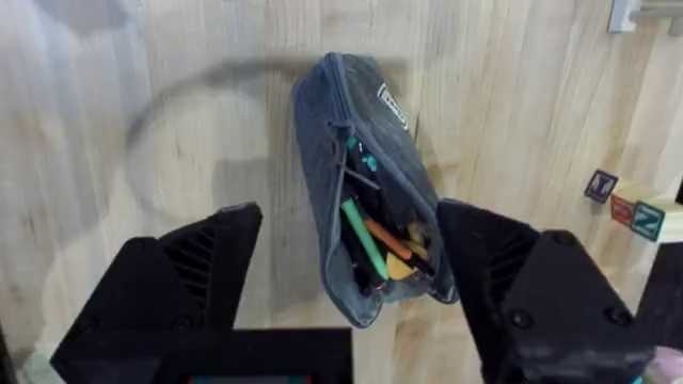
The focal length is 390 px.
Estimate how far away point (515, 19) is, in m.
0.344
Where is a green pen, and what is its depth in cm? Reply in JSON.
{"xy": [349, 208], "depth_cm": 31.7}
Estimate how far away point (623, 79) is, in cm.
38.0
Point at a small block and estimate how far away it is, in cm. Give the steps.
Location: (603, 180)
Edges: (594, 200), (607, 174)
Apparent span = √((607 - 594)² + (200 - 174)²) = 29 px
True span ≈ 2.9 cm
Depth = focal length · true span / apparent span = 390 · 2.9 / 29 = 39.0 cm
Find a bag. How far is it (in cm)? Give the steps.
Location: (364, 170)
Edges: (310, 197), (426, 173)
Apparent span = √((426 - 310)² + (197 - 173)²) = 118 px
True span ≈ 9.1 cm
Depth = focal length · true span / apparent span = 390 · 9.1 / 118 = 30.1 cm
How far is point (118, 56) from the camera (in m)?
0.303
